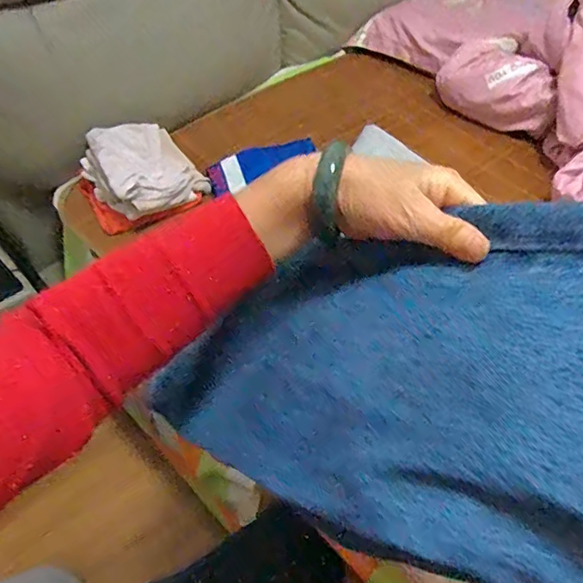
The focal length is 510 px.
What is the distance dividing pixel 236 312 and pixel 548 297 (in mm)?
242

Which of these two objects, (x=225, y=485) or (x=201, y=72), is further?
(x=201, y=72)

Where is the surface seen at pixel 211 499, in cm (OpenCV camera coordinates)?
(-14.6, 37.8, 90.7)

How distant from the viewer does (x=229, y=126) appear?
1198 mm

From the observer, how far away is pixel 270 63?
51.80 inches

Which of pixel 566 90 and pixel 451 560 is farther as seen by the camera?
pixel 566 90

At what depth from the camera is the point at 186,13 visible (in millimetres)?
1097

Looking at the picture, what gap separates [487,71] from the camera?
111.8 centimetres

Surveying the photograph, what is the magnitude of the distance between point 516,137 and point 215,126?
672mm

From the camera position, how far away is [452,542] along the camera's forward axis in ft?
0.69

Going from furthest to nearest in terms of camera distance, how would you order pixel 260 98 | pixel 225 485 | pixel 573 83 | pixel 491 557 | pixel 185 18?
pixel 260 98 > pixel 185 18 > pixel 573 83 > pixel 225 485 > pixel 491 557

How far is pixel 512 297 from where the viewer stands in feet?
0.87

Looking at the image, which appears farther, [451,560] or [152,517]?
[152,517]

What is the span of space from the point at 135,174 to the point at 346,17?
3.552 ft

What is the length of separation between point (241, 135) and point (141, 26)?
29.0 cm

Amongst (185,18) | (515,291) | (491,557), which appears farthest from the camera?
(185,18)

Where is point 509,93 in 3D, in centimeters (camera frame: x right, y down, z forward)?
(46.1, -41.6, 108.0)

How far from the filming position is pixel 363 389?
0.29 m

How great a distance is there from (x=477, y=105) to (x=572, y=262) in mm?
976

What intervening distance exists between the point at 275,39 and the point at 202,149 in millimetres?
338

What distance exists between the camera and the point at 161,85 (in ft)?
4.31

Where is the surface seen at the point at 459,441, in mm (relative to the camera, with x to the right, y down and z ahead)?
(76, 68, 223)

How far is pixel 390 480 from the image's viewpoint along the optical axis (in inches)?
9.42
